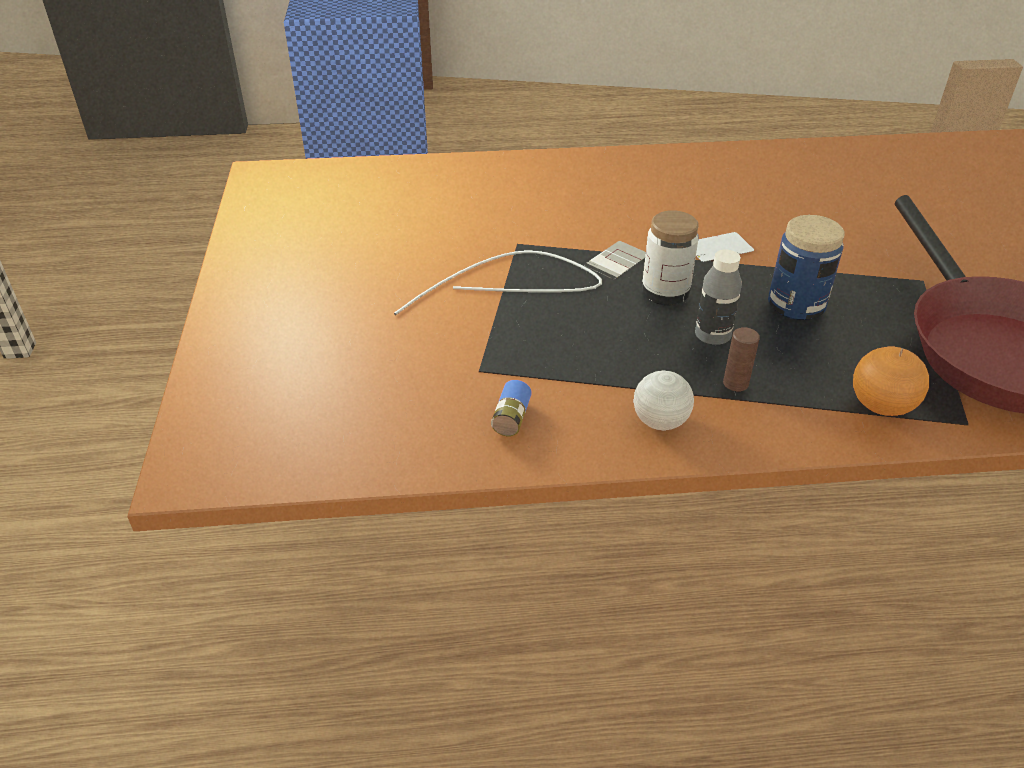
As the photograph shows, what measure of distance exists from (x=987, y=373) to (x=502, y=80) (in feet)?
10.448

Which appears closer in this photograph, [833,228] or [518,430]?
[518,430]

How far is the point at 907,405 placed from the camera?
999mm

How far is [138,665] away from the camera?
1.766m

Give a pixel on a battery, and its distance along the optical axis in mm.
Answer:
(511, 408), 1001 mm

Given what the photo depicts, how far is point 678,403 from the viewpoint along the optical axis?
3.211ft

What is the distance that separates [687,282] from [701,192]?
31.5cm

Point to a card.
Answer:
(721, 243)

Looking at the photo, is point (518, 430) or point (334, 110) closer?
point (518, 430)

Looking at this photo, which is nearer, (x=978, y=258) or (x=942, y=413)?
(x=942, y=413)

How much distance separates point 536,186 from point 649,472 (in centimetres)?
63.9

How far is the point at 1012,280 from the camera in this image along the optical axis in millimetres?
1166

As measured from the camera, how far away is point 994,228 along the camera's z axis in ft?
4.437

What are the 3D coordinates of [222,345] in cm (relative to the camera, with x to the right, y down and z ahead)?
(-36.5, -4.9, 113.7)

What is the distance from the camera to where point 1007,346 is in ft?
3.702

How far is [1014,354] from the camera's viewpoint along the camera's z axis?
3.662ft

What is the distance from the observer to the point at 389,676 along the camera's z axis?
68.85 inches

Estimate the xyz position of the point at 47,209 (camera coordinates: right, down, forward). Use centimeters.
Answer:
(-159.2, -59.8, 308.8)

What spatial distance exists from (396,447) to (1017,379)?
74.3 cm
